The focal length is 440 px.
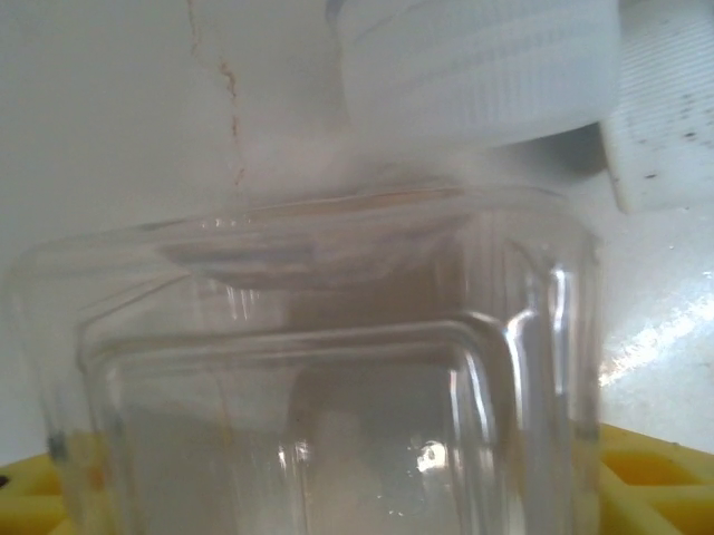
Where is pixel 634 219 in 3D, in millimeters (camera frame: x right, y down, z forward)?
(53, -9, 83)

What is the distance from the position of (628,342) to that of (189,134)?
99 millimetres

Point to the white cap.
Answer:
[480, 67]

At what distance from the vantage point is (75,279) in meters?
0.10

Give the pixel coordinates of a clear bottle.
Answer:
(336,369)

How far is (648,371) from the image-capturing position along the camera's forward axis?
8.9cm

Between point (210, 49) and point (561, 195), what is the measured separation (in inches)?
2.93

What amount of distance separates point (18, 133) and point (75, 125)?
1.4 centimetres

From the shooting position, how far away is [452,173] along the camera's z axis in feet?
0.28

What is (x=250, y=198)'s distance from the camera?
0.09m

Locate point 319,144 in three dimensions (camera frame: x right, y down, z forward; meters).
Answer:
(-0.008, -0.024, 0.087)

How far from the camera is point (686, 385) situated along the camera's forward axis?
0.09m

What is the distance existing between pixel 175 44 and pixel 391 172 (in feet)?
0.16

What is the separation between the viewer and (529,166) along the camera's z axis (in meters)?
0.08

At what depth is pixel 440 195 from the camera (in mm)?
86

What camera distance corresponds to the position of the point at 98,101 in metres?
0.09
